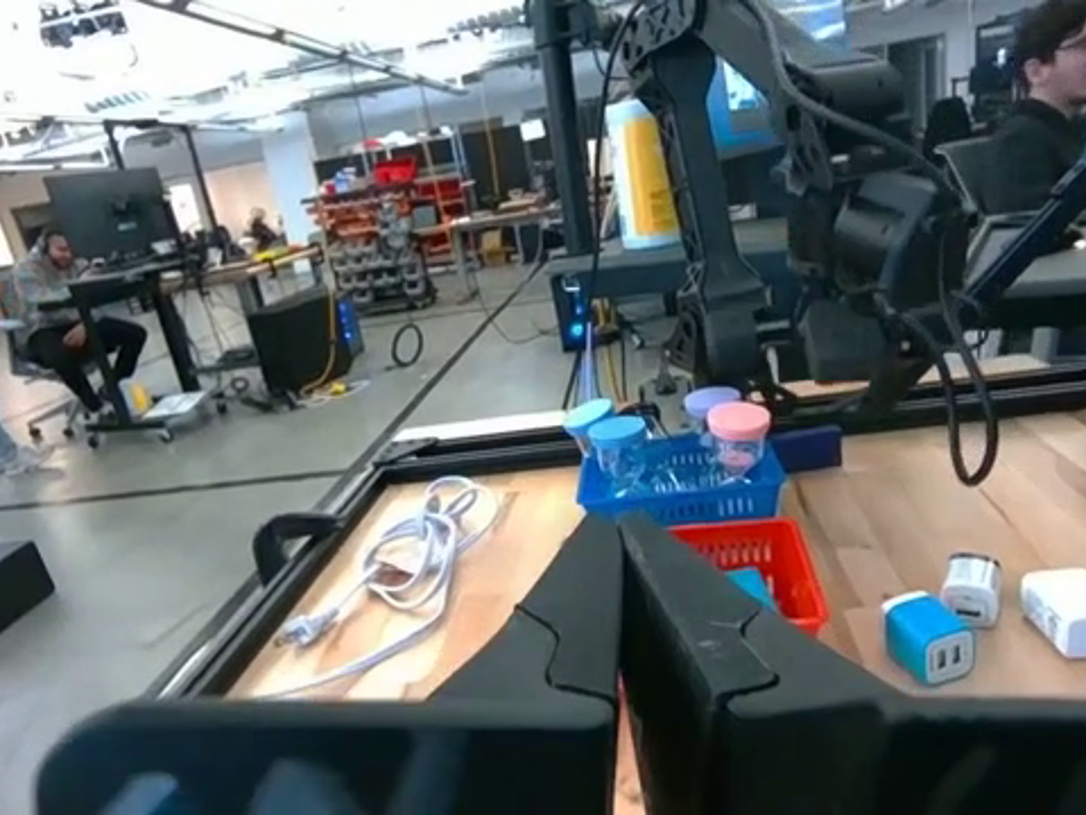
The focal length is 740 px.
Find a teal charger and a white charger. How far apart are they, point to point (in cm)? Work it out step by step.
Teal charger: pixel (928, 635), depth ≈ 37.4 cm
White charger: pixel (1078, 612), depth ≈ 37.7 cm
Gap across the image ≈ 8.1 cm
Depth gap = 37.7 − 37.4 = 0.3 cm
Straight-line distance = √(gap across the image² + depth gap²) = √(8.1² + 0.3²) = 8.1 cm
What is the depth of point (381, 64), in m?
4.79
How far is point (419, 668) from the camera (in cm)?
47.4
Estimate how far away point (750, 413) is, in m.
0.53
